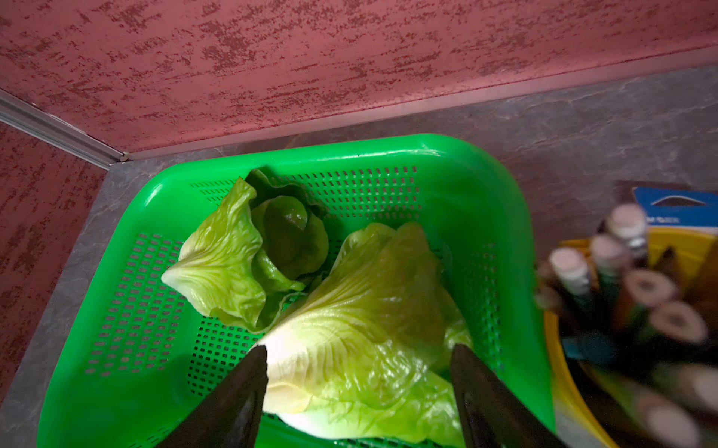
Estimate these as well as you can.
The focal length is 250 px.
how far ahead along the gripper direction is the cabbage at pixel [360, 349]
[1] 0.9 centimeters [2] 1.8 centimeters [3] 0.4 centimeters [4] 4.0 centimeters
4
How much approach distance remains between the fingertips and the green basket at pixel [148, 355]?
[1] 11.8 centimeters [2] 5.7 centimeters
1
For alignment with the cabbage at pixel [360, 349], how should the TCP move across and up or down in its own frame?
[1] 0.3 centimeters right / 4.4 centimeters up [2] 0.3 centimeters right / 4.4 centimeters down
2
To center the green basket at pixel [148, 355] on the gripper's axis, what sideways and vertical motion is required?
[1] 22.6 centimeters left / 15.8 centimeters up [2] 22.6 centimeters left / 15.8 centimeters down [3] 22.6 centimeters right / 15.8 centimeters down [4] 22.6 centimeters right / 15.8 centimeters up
2
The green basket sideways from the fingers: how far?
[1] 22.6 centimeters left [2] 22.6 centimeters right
1
